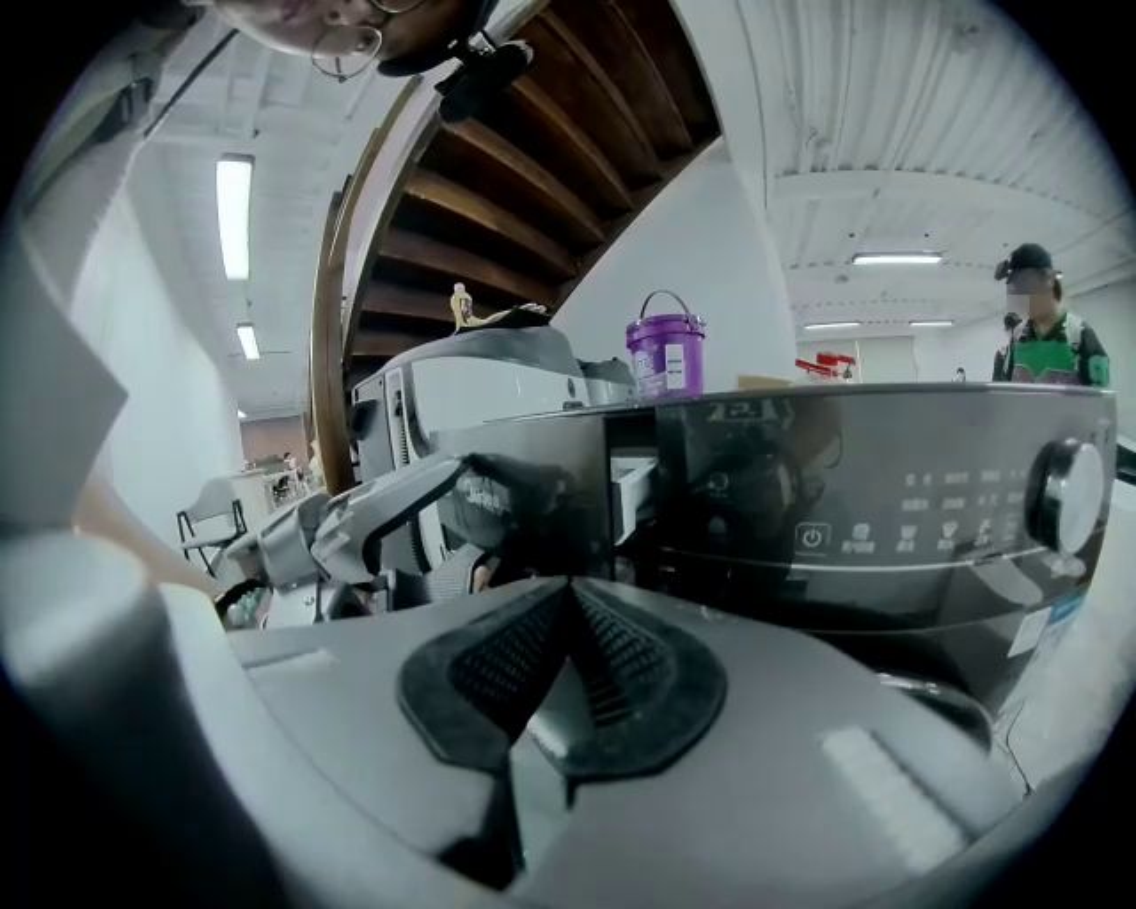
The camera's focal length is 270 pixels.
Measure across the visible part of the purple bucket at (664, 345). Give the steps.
Physical span ≈ 14.8 cm
Edges: (627, 344), (702, 344)
Span in the image = 702 - 627 = 75 px
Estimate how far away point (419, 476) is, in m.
0.15
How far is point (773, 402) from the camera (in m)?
0.11
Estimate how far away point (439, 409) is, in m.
0.53
